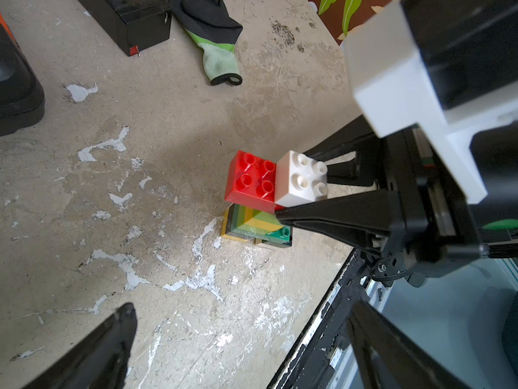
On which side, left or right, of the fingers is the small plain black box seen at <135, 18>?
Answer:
left
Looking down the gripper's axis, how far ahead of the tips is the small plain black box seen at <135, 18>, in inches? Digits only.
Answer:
9.8
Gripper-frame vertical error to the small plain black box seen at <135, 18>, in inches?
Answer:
5.4 up
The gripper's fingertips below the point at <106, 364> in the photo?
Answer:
no
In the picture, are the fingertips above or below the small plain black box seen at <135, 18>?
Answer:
below
